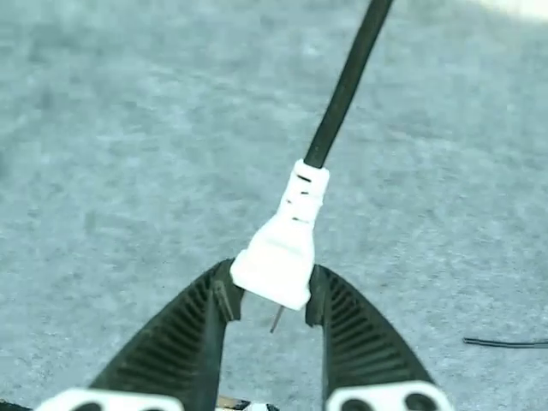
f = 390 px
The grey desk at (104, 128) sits 8.0in from the camera.
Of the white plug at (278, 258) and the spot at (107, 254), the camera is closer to the white plug at (278, 258).
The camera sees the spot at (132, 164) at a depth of 8.3in.
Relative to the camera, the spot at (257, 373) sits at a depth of 10.6in.
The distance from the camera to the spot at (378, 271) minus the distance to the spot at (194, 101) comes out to 1.5in.
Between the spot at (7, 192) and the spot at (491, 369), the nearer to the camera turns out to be the spot at (7, 192).
